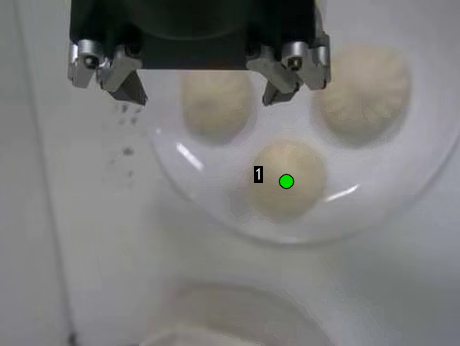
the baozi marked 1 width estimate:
3.3 inches
